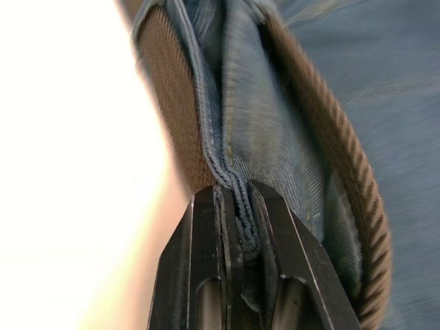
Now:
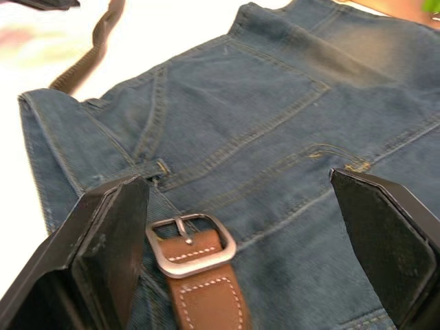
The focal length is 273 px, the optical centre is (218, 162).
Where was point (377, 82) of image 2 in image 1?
out of view
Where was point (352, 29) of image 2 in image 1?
out of view
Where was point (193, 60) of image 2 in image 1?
out of view
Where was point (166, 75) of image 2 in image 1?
out of view
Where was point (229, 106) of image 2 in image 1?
out of view
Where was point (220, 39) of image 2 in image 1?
out of view
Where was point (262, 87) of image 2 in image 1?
out of view
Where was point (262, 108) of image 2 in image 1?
out of view
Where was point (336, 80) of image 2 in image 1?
out of view
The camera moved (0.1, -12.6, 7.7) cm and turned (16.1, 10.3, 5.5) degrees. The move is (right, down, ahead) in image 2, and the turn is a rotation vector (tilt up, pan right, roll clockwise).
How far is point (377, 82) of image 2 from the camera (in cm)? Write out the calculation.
Same point in image 1: out of view, so can't triangulate
Estimated depth ≈ 28.1 cm
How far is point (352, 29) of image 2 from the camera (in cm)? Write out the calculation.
Same point in image 1: out of view, so can't triangulate
Estimated depth ≈ 37.1 cm
